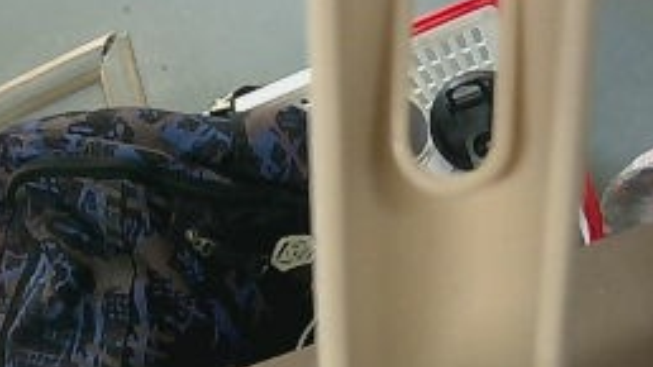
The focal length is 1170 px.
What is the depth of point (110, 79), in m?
1.50
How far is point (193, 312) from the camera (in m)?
1.12
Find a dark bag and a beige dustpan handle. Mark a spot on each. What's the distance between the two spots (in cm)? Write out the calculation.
Dark bag: at (137, 269), depth ≈ 109.6 cm
Beige dustpan handle: at (441, 274), depth ≈ 14.3 cm
Difference across the image ≈ 21.4 cm
Depth difference = 109.6 - 14.3 = 95.3 cm
Straight-line distance = sqrt(difference across the image^2 + depth difference^2) = sqrt(21.4^2 + 95.3^2) = 97.7 cm
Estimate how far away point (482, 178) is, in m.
0.14
